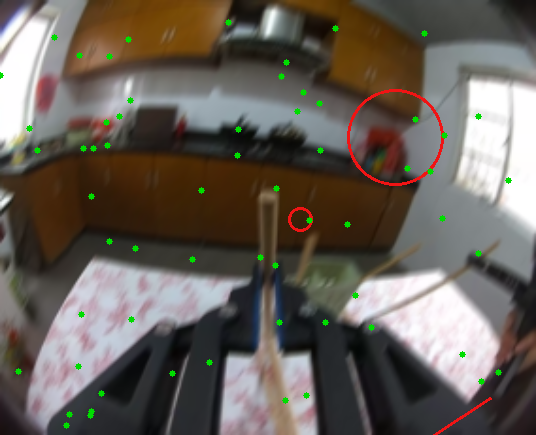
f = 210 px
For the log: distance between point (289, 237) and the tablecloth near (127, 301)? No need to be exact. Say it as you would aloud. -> one hundred forty centimetres
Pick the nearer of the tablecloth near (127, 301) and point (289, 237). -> the tablecloth near (127, 301)
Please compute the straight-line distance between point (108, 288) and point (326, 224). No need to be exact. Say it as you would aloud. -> one hundred fifty-five centimetres
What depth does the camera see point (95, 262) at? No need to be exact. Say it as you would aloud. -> thirty-seven centimetres
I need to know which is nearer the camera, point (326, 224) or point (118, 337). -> point (118, 337)
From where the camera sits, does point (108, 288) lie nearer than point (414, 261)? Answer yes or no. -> yes
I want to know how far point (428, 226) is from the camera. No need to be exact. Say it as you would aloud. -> one hundred forty-seven centimetres
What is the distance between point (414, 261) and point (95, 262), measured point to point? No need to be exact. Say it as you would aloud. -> two hundred twenty-five centimetres
